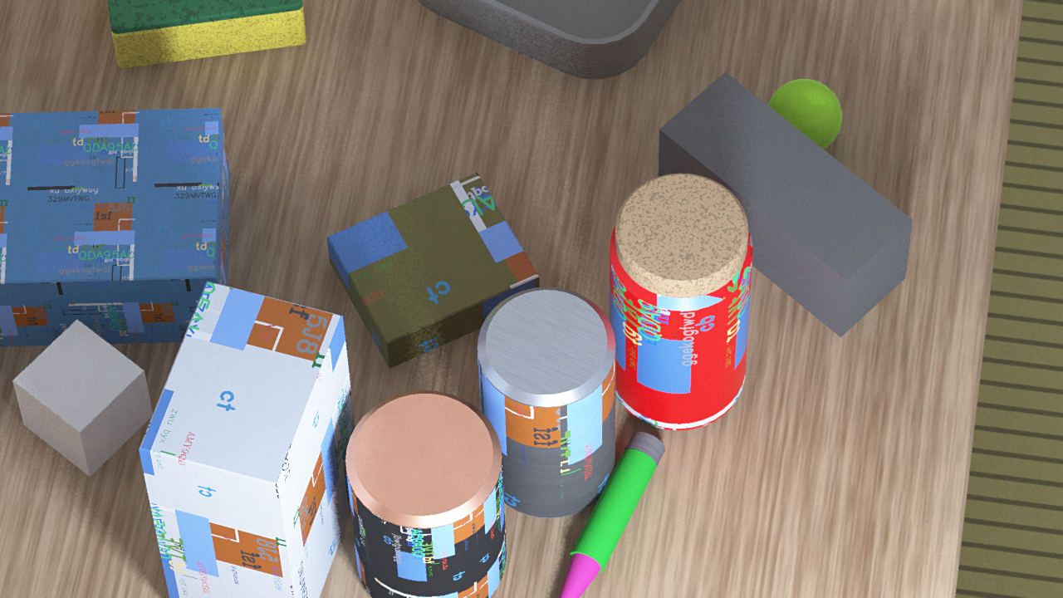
I want to know how far the can at pixel x=550, y=399 is from the box at pixel x=430, y=268. -> 17 centimetres
How far does the jar at pixel x=680, y=301 lie from the point of view of this shot? -> 191 centimetres
From the camera, how far is the block at pixel x=792, y=203? -> 202 centimetres
depth of the point at x=957, y=491 -> 200 centimetres
Work out how far the point at x=901, y=472 is from the camera's viewpoint. -> 201 centimetres
What's the z-distance of the can at pixel x=550, y=399 from the camera? -> 190 centimetres
Q: distance between the block at pixel x=792, y=203 and the jar at pixel x=680, y=301? -> 14 centimetres
